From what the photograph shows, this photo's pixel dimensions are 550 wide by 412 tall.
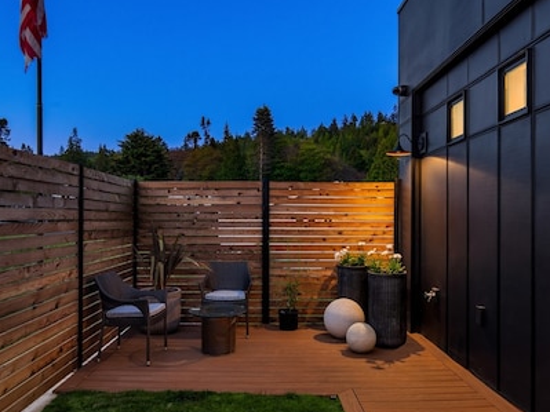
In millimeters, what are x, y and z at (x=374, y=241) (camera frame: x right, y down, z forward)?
(1522, 561, 6365)

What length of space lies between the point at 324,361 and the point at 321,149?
45.8m

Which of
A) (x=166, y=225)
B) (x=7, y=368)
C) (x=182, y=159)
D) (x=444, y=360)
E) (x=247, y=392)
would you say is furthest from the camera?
(x=182, y=159)

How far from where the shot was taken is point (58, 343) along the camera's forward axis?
153 inches

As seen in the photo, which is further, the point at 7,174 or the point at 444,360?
the point at 444,360

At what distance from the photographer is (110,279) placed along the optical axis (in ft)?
15.7

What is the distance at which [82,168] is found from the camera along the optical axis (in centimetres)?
434

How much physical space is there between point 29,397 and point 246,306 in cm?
279

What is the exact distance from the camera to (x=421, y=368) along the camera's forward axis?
14.5 feet

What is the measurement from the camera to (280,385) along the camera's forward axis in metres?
3.93

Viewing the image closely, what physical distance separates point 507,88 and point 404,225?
105 inches

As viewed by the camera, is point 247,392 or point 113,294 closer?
point 247,392

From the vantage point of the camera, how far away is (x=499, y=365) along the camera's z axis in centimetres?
375

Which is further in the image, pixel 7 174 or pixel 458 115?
pixel 458 115

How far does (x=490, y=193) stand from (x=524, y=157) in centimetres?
60

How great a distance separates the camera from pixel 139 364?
4471 millimetres

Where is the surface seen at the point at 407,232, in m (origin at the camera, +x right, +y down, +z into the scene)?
(1.92, 0.39, 6.05)

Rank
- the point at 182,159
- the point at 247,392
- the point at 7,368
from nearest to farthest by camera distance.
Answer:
the point at 7,368 → the point at 247,392 → the point at 182,159

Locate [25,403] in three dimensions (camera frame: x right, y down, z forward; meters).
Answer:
(-2.06, 1.63, 3.30)

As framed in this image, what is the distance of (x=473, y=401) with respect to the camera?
11.8ft

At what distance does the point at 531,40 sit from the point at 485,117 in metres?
0.84

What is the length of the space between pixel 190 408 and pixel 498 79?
4017 millimetres

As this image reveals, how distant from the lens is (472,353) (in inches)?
168
